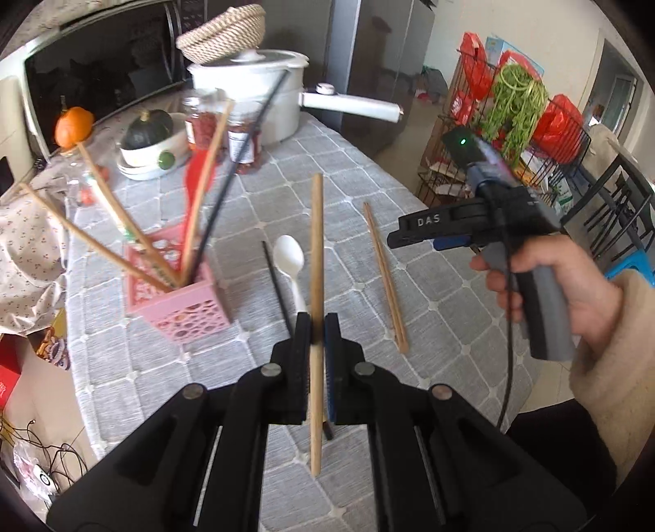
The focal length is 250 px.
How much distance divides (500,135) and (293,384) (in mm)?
494

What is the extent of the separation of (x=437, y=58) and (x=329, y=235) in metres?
2.709

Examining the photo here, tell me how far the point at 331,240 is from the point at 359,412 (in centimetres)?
28.0

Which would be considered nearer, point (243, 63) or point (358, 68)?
point (243, 63)

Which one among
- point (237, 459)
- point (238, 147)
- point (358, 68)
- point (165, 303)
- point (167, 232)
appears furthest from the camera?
point (358, 68)

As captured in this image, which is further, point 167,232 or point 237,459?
point 167,232

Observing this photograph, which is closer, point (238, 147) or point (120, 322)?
point (120, 322)

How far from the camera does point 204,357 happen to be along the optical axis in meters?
0.229

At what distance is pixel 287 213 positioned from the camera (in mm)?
362

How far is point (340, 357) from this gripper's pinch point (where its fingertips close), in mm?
40

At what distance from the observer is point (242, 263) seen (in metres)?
0.304

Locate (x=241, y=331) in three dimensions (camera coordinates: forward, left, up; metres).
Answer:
(0.252, 0.079, -0.079)

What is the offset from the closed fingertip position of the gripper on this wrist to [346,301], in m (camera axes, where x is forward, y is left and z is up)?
(0.155, -0.035, -0.016)

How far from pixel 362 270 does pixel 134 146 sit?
441mm

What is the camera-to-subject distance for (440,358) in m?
0.244

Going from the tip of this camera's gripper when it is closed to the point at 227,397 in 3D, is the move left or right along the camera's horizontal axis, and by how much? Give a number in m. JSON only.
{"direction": "left", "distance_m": 0.029}

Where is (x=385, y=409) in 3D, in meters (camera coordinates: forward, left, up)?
(0.063, -0.020, -0.045)

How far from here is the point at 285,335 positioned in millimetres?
255

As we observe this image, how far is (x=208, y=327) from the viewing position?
0.239 metres

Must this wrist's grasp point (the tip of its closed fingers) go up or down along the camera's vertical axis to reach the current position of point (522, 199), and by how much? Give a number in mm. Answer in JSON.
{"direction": "up", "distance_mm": 75}

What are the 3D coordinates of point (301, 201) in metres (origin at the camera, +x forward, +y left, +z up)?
(0.379, 0.022, 0.085)

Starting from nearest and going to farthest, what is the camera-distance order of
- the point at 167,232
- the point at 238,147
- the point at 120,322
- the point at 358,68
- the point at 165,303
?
the point at 165,303 → the point at 167,232 → the point at 120,322 → the point at 238,147 → the point at 358,68

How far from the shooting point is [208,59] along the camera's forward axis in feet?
1.030

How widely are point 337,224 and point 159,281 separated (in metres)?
0.246

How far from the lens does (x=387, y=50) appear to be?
1.843 feet

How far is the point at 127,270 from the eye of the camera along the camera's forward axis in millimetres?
165

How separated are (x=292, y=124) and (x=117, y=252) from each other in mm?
400
